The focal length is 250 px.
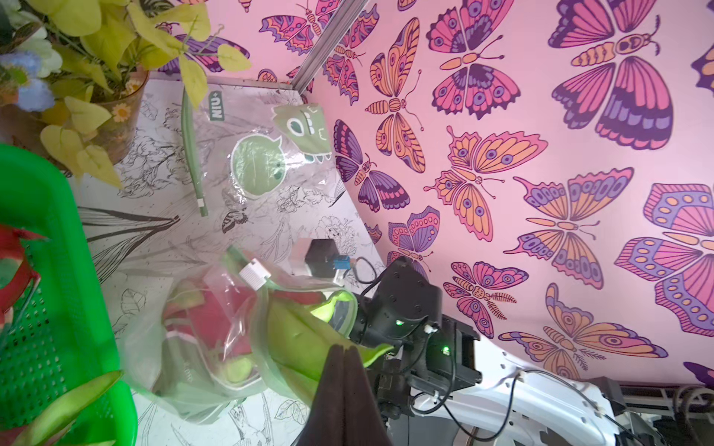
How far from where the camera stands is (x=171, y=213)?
17.58 inches

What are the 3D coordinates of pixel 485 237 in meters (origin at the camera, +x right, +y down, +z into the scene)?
(0.340, 0.044, 0.605)

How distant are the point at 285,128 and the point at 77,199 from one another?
348 millimetres

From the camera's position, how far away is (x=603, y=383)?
1.110 feet

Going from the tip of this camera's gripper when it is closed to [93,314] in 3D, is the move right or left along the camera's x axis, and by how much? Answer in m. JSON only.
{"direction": "left", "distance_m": 0.280}

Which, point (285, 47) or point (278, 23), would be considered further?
point (285, 47)

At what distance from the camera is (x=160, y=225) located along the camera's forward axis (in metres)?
0.429

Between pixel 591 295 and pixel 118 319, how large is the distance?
836 mm

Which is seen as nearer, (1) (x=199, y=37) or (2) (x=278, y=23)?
(1) (x=199, y=37)

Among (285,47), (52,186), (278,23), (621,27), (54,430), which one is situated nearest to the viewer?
(54,430)

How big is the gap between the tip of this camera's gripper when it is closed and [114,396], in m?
0.324

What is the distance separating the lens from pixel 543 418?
1.025 ft

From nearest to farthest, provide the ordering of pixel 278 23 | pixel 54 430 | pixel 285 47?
pixel 54 430, pixel 278 23, pixel 285 47

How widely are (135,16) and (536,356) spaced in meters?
0.908

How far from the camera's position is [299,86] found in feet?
2.674

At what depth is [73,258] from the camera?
0.281 meters

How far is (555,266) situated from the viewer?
20.94 inches

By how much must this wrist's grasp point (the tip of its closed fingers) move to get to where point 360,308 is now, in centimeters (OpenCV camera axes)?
(1.9, 5.6, 22.1)

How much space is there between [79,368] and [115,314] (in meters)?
0.066

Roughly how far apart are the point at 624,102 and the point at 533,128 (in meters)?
0.122

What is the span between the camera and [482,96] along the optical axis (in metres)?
0.534

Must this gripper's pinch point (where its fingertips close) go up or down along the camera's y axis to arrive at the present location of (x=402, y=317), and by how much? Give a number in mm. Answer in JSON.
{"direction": "down", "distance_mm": 45}

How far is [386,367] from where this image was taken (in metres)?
0.319

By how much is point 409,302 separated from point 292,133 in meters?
0.406

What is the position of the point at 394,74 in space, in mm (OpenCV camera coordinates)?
(124, -346, 640)

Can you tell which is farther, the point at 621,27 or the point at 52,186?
the point at 621,27

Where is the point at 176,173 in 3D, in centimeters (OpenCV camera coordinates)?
(-32.0, -7.9, 47.4)
